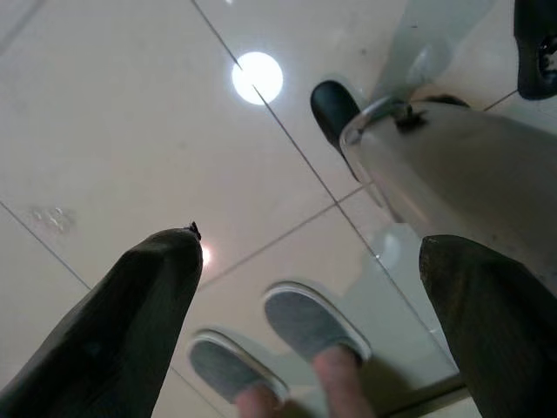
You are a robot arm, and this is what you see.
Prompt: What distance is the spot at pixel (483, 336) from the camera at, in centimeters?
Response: 7.4 centimeters

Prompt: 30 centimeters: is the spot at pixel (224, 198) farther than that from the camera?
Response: yes

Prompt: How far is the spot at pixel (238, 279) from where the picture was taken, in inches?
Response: 29.6 inches

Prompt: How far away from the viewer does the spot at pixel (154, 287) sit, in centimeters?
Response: 7.0 centimeters

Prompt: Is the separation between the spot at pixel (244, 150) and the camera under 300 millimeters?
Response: no

